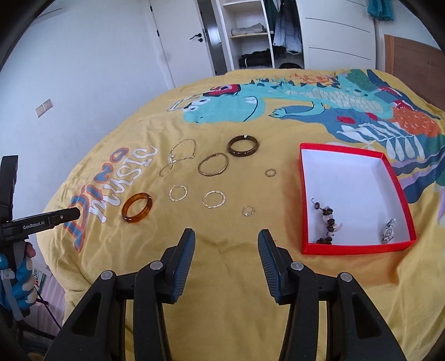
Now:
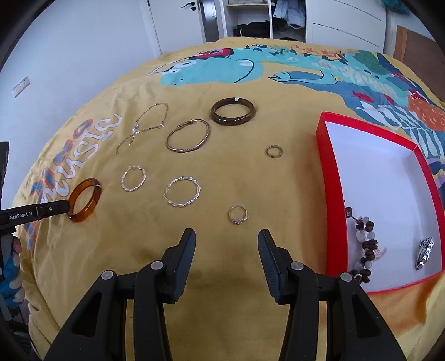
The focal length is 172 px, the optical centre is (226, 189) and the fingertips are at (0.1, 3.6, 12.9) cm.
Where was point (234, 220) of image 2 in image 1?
[246, 214]
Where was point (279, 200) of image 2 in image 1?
[273, 202]
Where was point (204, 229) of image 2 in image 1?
[228, 220]
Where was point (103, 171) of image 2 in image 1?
[151, 188]
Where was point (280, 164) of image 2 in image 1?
[274, 181]
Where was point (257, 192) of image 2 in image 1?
[260, 198]
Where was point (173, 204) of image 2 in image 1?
[208, 206]
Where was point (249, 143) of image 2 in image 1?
[254, 168]
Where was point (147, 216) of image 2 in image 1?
[191, 215]
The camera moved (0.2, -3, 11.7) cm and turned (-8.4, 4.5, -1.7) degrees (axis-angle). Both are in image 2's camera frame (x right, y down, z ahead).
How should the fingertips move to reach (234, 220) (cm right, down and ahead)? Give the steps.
Same point in image 1: (246, 214)
Lens distortion: small
Corrected for the turn = (246, 214) rotated by (8.4, -4.5, 1.7) degrees = (232, 189)
Shift in y = 189 − 220 = -31 px
Pixels from centre = 189 − 189 = 0 px
Depth = (focal length × move down − pixels from centre × move ahead) ÷ shift = (172 × (-3) − 0 × 11.7) ÷ (-31) = (-516 − 0) ÷ (-31) = -516 ÷ (-31) = 16.6 cm
Right of the camera = (x − centre x) × depth ÷ focal length = (234 − 226) × 16.6 ÷ 172 = 0.8 cm
Down from the camera = (y − centre y) × depth ÷ focal length = (220 − 189) × 16.6 ÷ 172 = 3.0 cm
From the fingertips = (right, down, depth) − fingertips = (0.8, 3.0, 16.6) − (0.1, 3.6, 12.9) = (0.7, -0.6, 3.7) cm
Would closing now pinch that exact spot? no
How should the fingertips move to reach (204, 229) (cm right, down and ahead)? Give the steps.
Same point in image 1: (228, 220)
Lens distortion: small
Corrected for the turn = (228, 220) rotated by (8.4, -4.5, 1.7) degrees = (214, 194)
Shift in y = 194 − 229 = -35 px
Pixels from centre = 194 − 189 = 5 px
Depth = (focal length × move down − pixels from centre × move ahead) ÷ shift = (172 × (-3) − 5 × 11.7) ÷ (-35) = (-516 − 58.5) ÷ (-35) = -574.5 ÷ (-35) = 16.4 cm
Right of the camera = (x − centre x) × depth ÷ focal length = (204 − 226) × 16.4 ÷ 172 = -2.1 cm
Down from the camera = (y − centre y) × depth ÷ focal length = (229 − 189) × 16.4 ÷ 172 = 3.8 cm
From the fingertips = (right, down, depth) − fingertips = (-2.1, 3.8, 16.4) − (0.1, 3.6, 12.9) = (-2.2, 0.2, 3.5) cm
Would closing now pinch that exact spot? no
